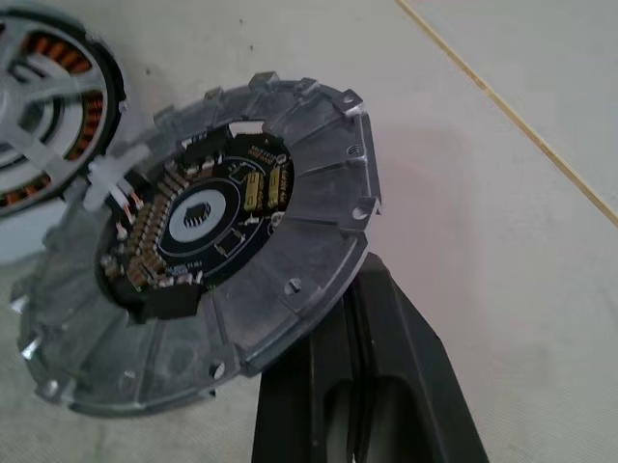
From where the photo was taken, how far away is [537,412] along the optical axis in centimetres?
13.9

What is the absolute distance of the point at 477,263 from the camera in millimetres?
158

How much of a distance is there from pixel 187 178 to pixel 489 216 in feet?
0.427

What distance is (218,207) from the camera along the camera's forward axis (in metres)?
0.100

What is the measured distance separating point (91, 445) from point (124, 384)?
0.070 meters

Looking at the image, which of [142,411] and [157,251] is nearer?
[142,411]

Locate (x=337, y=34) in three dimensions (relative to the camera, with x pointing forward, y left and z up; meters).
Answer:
(0.199, -0.018, 0.105)

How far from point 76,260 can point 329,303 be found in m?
0.073

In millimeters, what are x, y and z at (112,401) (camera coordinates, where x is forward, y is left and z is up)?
(70, 35, -31)

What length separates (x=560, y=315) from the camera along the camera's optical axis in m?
0.154

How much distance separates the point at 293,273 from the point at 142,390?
3.5cm

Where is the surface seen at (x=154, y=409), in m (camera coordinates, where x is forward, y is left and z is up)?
(0.067, 0.027, -0.032)

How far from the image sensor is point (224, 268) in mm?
85

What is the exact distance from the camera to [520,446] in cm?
13.4

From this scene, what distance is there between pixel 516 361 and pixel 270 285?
122 mm

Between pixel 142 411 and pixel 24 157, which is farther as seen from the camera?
pixel 24 157

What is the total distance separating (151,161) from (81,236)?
30mm

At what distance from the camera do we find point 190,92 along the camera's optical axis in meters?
0.174

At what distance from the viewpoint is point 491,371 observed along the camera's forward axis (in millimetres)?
143

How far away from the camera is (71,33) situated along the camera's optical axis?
6.27 inches

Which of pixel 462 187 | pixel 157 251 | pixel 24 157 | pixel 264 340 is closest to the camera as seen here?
pixel 264 340

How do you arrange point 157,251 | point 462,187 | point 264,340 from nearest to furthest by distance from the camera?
point 264,340 → point 157,251 → point 462,187

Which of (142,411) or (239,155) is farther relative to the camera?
(239,155)
